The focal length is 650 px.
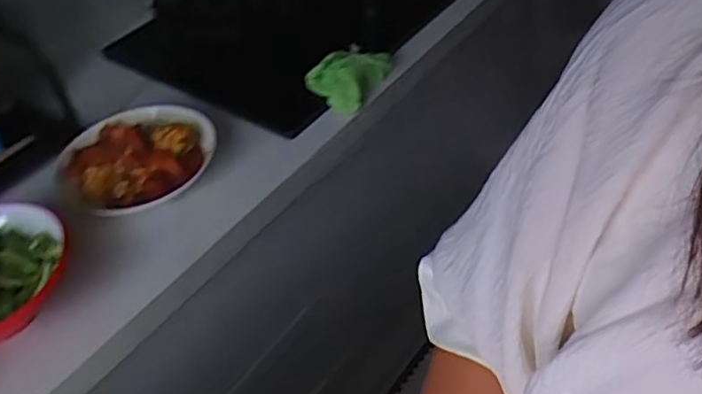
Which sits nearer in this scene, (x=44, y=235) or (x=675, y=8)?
(x=675, y=8)

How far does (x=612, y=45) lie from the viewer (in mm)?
246

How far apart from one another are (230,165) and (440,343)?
0.501 meters

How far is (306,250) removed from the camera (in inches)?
39.94

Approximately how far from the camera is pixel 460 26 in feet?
3.469

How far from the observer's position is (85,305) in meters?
0.779

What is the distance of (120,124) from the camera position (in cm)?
89.8

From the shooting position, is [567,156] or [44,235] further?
[44,235]

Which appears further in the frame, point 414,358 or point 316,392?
point 414,358

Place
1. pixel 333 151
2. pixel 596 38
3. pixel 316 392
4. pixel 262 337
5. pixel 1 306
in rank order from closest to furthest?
1. pixel 596 38
2. pixel 1 306
3. pixel 333 151
4. pixel 262 337
5. pixel 316 392

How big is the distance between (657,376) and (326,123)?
716mm

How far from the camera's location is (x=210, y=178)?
834mm

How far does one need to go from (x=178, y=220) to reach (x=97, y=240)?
9.7cm

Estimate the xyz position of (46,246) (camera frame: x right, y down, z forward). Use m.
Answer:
(-0.335, 0.054, 0.723)

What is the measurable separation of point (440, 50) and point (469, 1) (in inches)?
5.36

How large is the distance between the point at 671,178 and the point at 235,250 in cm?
67.8

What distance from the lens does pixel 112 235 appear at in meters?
0.794

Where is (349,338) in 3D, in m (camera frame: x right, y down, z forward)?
(-0.003, 0.272, 1.264)

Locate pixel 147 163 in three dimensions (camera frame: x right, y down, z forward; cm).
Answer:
(-25.9, -4.3, 83.1)

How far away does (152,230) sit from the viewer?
815mm

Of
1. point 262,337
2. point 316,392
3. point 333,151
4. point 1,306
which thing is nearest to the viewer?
point 1,306

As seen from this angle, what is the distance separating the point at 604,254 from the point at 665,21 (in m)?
0.088

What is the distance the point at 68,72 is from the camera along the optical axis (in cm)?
117.5
